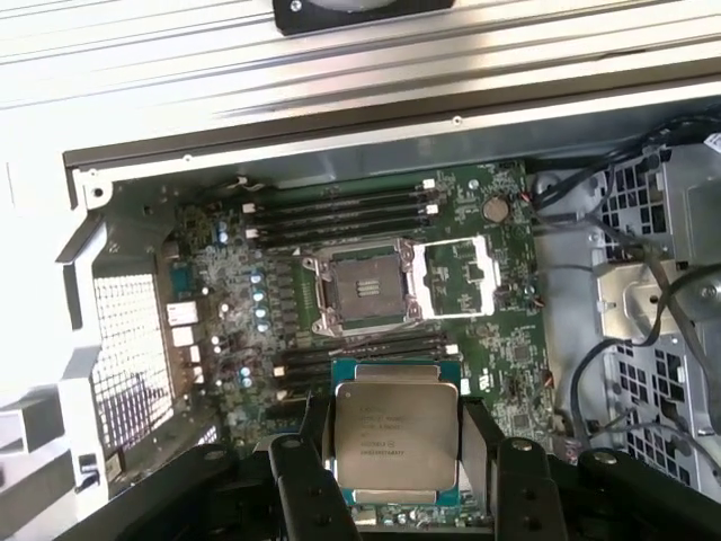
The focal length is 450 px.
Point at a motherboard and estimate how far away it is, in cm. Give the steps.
Pixel: (409, 265)
Edge pixels: (202, 322), (543, 303)
Size in pixels = √((543 - 202)² + (322 - 303)²) = 342 px
Actual size ≈ 28.4 cm
Depth = focal length × actual size / size in pixels = 450 × 28.4 / 342 = 37.4 cm
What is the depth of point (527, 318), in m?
0.379
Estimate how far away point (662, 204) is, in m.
0.301
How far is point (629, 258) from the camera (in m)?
0.312
